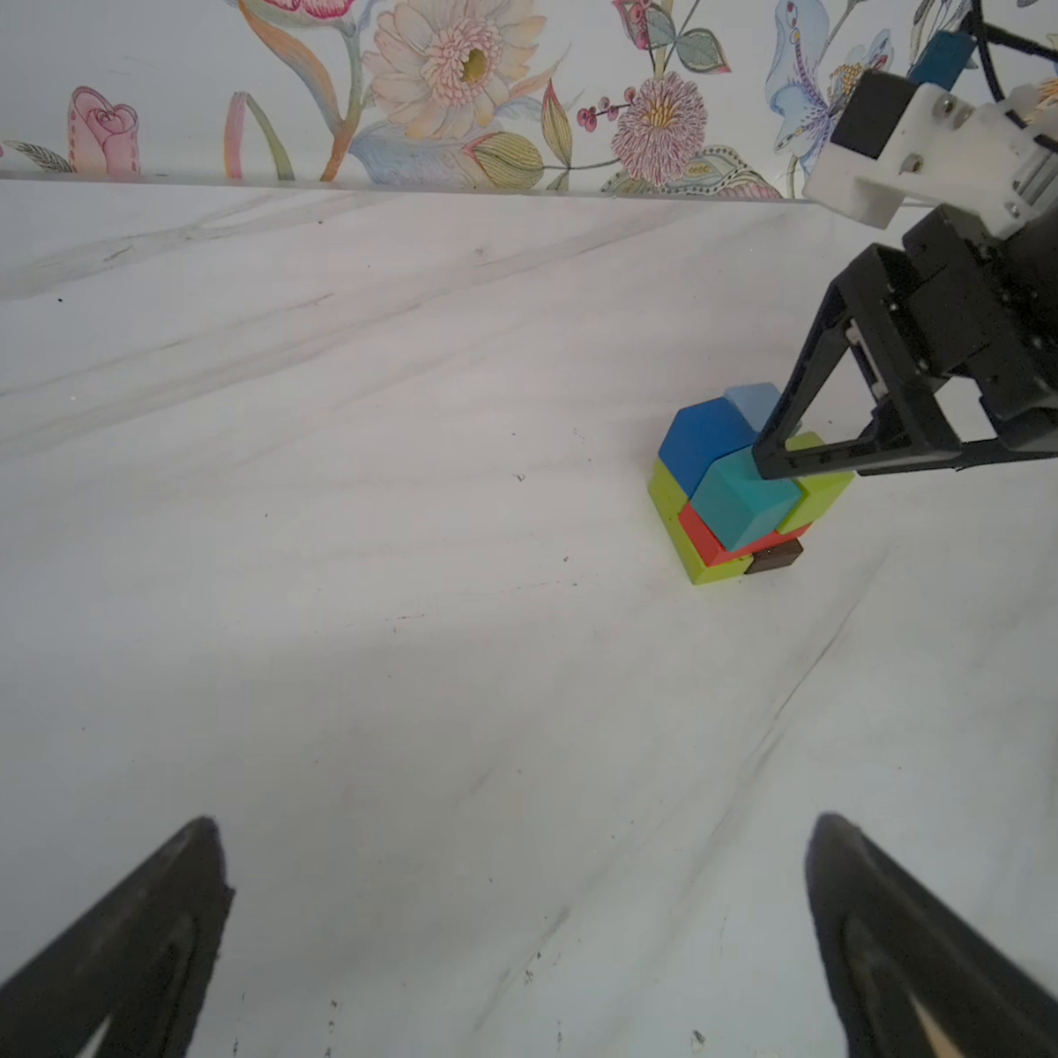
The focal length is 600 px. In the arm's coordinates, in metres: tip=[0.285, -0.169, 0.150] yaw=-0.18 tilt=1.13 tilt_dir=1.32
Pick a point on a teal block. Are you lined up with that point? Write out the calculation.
Teal block: pixel (741, 504)
Where the gripper would land if lowered vertically: (451, 937)
Gap right in the picture: about 0.117 m
Gap up in the picture: about 0.146 m
Picture right, in the arm's axes = (cos(yaw), sin(yaw)) = (cos(-0.18), sin(-0.18)) = (0.984, -0.179)
Picture up, in the arm's axes = (-sin(yaw), cos(yaw)) = (0.179, 0.984)
Move = gap right * picture right + gap up * picture up = 0.117 * (0.984, -0.179) + 0.146 * (0.179, 0.984) = (0.141, 0.123) m
Target = tip + move = (0.285, -0.169) + (0.141, 0.123) = (0.426, -0.046) m
Length of the move = sqrt(0.141^2 + 0.123^2) = 0.187 m
Lined up (within 0.02 m)? 0.187 >= 0.02, so no
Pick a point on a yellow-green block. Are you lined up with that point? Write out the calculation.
Yellow-green block: pixel (817, 504)
Where the gripper would land if lowered vertically: (451, 937)
Gap right in the picture: about 0.162 m
Gap up in the picture: about 0.158 m
Picture right, in the arm's axes = (cos(yaw), sin(yaw)) = (cos(-0.18), sin(-0.18)) = (0.984, -0.179)
Picture up, in the arm's axes = (-sin(yaw), cos(yaw)) = (0.179, 0.984)
Move = gap right * picture right + gap up * picture up = 0.162 * (0.984, -0.179) + 0.158 * (0.179, 0.984) = (0.188, 0.126) m
Target = tip + move = (0.285, -0.169) + (0.188, 0.126) = (0.473, -0.043) m
Length of the move = sqrt(0.188^2 + 0.126^2) = 0.226 m
Lined up (within 0.02 m)? 0.226 >= 0.02, so no
